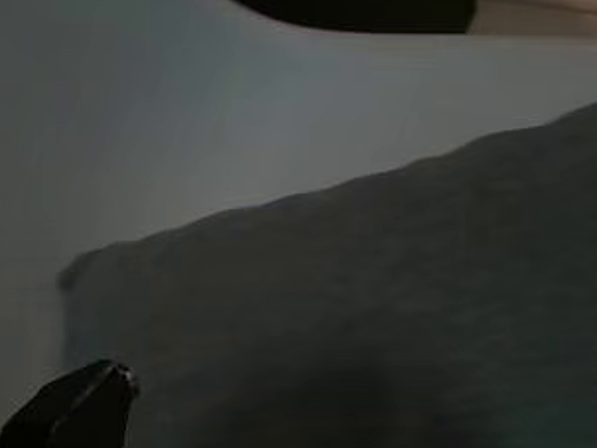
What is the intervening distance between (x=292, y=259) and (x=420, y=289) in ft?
0.201

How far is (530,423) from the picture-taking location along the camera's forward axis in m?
0.287

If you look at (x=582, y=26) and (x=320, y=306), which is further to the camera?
(x=582, y=26)

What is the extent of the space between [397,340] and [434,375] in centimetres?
2.2

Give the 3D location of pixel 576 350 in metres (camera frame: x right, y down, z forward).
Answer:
(0.106, 0.048, 0.301)

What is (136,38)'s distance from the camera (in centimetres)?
46.4

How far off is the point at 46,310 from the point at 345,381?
6.81 inches

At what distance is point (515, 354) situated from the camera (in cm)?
30.3

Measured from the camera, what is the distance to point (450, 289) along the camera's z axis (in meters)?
0.328

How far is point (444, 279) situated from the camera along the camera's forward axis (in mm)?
331

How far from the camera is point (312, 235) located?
368 millimetres

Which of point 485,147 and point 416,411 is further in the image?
point 485,147

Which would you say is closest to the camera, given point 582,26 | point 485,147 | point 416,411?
point 416,411

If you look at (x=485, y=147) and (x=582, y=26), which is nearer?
(x=485, y=147)

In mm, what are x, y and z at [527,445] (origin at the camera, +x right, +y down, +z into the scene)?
(83, 80, 283)

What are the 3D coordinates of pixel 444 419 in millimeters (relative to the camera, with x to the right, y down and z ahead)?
(54, 72, 293)

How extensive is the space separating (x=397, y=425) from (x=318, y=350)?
47 millimetres

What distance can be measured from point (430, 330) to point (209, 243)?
121mm

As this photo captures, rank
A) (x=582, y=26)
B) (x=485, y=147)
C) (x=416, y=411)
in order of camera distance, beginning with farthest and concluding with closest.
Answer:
1. (x=582, y=26)
2. (x=485, y=147)
3. (x=416, y=411)

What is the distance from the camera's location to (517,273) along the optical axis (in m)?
0.326

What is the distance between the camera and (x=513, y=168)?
0.367 meters

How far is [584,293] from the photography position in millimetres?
315

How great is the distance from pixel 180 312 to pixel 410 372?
11.1cm
